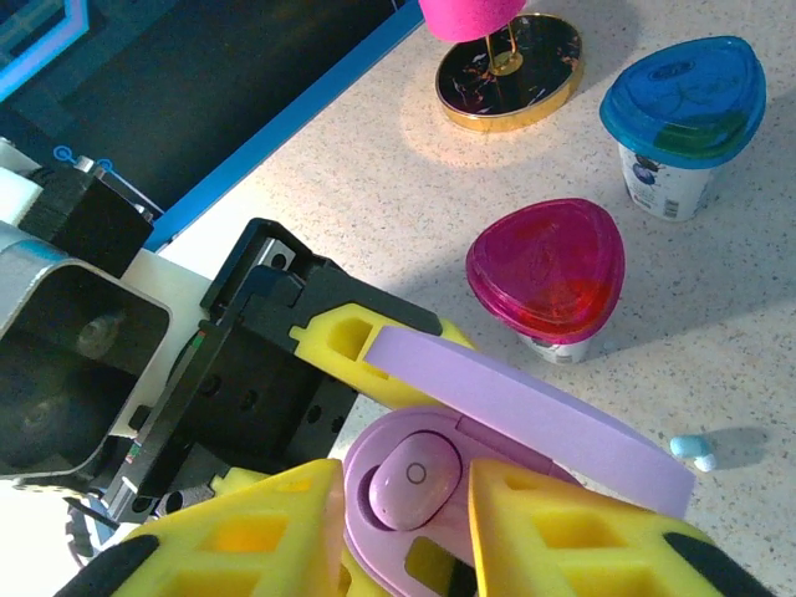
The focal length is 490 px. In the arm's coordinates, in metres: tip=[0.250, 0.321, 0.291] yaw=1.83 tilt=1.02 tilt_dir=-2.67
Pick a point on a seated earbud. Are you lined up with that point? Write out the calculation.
Seated earbud: pixel (417, 478)
Where the gripper would land if lowered vertically: (415, 488)
Error right in the picture ≈ 0.001 m
Error up in the picture ≈ 0.002 m
Picture right, in the arm's axes = (cos(yaw), sin(yaw)) = (cos(1.83), sin(1.83)) = (-0.256, 0.967)
Picture up, in the arm's axes = (-sin(yaw), cos(yaw)) = (-0.967, -0.256)
Move = error right × picture right + error up × picture up = 0.001 × (-0.256, 0.967) + 0.002 × (-0.967, -0.256) = (-0.002, 0.000) m
Goal = tip + move = (0.250, 0.321) + (-0.002, 0.000) = (0.248, 0.321) m
Length of the move = √((-0.002)² + 0.000²) = 0.002 m
Lined up (within 0.02 m)? 0.002 < 0.02, so yes
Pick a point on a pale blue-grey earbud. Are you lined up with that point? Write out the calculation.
Pale blue-grey earbud: pixel (693, 449)
Where the gripper would land if lowered vertically: (415, 488)
Error right in the picture ≈ 0.103 m
Error up in the picture ≈ 0.057 m
Picture right, in the arm's axes = (cos(yaw), sin(yaw)) = (cos(1.83), sin(1.83)) = (-0.256, 0.967)
Picture up, in the arm's axes = (-sin(yaw), cos(yaw)) = (-0.967, -0.256)
Move = error right × picture right + error up × picture up = 0.103 × (-0.256, 0.967) + 0.057 × (-0.967, -0.256) = (-0.081, 0.085) m
Goal = tip + move = (0.250, 0.321) + (-0.081, 0.085) = (0.169, 0.406) m
Length of the move = √((-0.081)² + 0.085²) = 0.117 m
Lined up (within 0.02 m)? 0.117 ≥ 0.02, so no
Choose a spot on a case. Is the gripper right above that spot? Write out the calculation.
Case: pixel (374, 524)
Where the gripper would land if lowered vertically: (415, 488)
Error right in the picture ≈ -0.011 m
Error up in the picture ≈ -0.006 m
Picture right, in the arm's axes = (cos(yaw), sin(yaw)) = (cos(1.83), sin(1.83)) = (-0.256, 0.967)
Picture up, in the arm's axes = (-sin(yaw), cos(yaw)) = (-0.967, -0.256)
Move = error right × picture right + error up × picture up = -0.011 × (-0.256, 0.967) + (-0.006) × (-0.967, -0.256) = (0.009, -0.009) m
Goal = tip + move = (0.250, 0.321) + (0.009, -0.009) = (0.259, 0.312) m
Length of the move = √(0.009² + (-0.009)²) = 0.013 m
Lined up (within 0.02 m)? 0.013 < 0.02, so yes
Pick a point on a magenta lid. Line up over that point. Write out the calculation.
Magenta lid: pixel (547, 266)
Where the gripper would land if lowered vertically: (415, 488)
Error right in the picture ≈ 0.034 m
Error up in the picture ≈ 0.151 m
Picture right, in the arm's axes = (cos(yaw), sin(yaw)) = (cos(1.83), sin(1.83)) = (-0.256, 0.967)
Picture up, in the arm's axes = (-sin(yaw), cos(yaw)) = (-0.967, -0.256)
Move = error right × picture right + error up × picture up = 0.034 × (-0.256, 0.967) + 0.151 × (-0.967, -0.256) = (-0.155, -0.006) m
Goal = tip + move = (0.250, 0.321) + (-0.155, -0.006) = (0.095, 0.315) m
Length of the move = √((-0.155)² + (-0.006)²) = 0.155 m
Lined up before the move (within 0.02 m)? 0.155 ≥ 0.02, so no
